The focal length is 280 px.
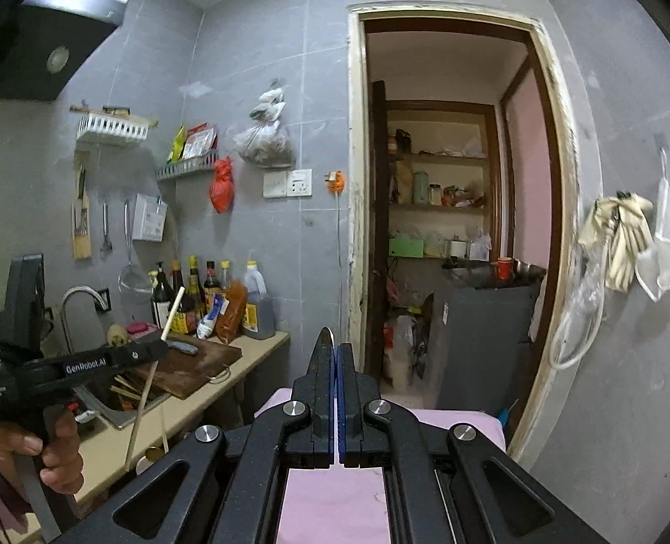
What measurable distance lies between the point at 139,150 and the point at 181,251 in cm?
46.5

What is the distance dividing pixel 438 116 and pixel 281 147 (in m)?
1.652

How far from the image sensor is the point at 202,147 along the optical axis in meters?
0.837

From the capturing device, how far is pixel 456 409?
47.07 inches

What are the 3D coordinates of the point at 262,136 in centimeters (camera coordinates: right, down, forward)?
(-22.1, -42.1, 77.2)

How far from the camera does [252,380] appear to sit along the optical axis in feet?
3.377

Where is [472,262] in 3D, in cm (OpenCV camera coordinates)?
(97.5, -7.6, 181.8)

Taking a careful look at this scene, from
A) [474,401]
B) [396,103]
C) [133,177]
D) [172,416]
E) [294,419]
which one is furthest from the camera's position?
[396,103]

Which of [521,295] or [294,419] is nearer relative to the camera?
[294,419]

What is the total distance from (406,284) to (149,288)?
171.9cm

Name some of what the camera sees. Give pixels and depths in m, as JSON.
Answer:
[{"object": "pink tablecloth", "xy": [327, 501], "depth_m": 0.309}]

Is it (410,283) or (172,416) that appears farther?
(410,283)

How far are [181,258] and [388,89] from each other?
1887mm

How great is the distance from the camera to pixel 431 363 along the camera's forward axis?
148.7 cm

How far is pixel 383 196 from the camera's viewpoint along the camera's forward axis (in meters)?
1.639

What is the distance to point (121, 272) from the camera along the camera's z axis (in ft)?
2.567

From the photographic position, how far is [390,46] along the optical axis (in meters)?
1.381

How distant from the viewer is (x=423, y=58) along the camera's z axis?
1463mm
